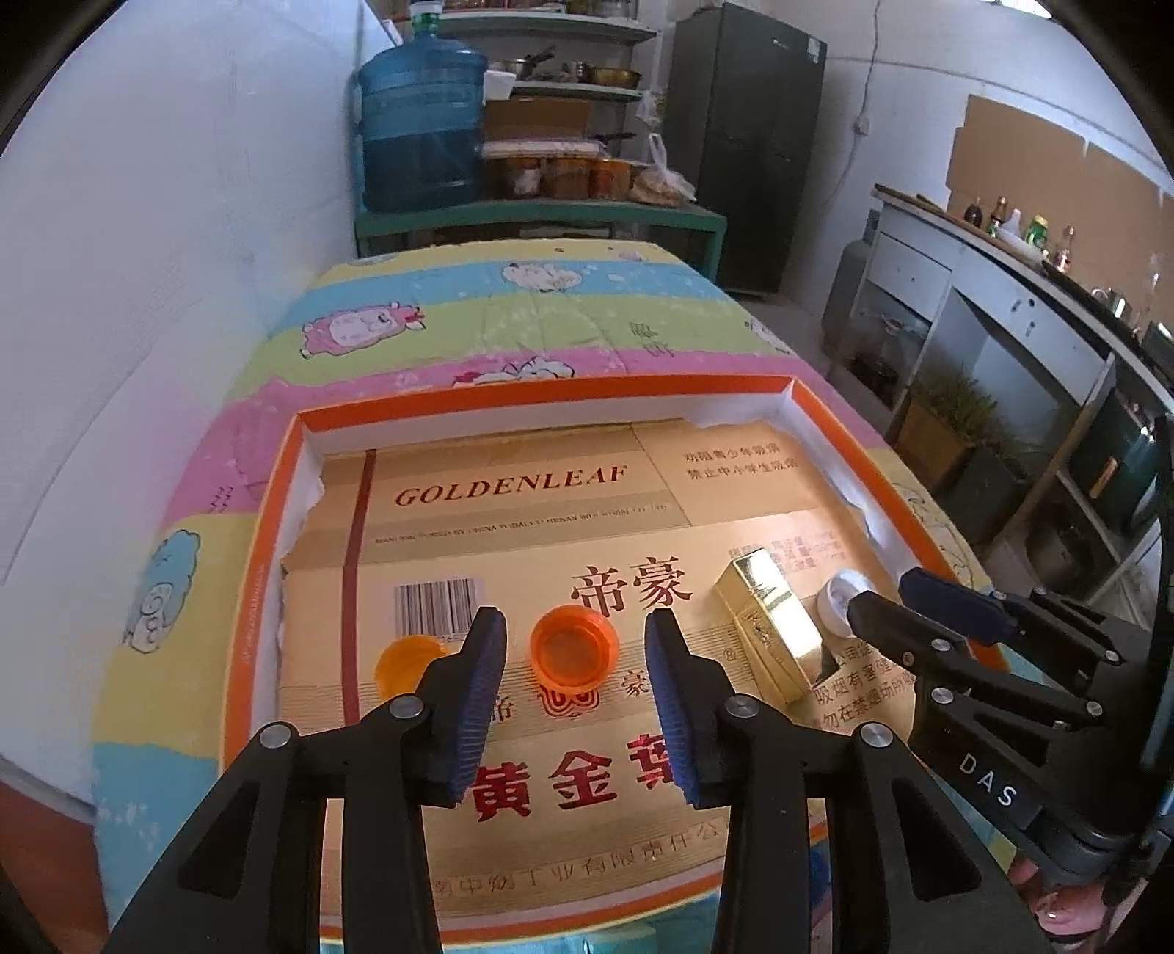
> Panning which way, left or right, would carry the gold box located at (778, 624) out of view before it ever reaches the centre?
Left.
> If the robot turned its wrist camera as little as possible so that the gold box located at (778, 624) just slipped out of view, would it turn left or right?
Left.
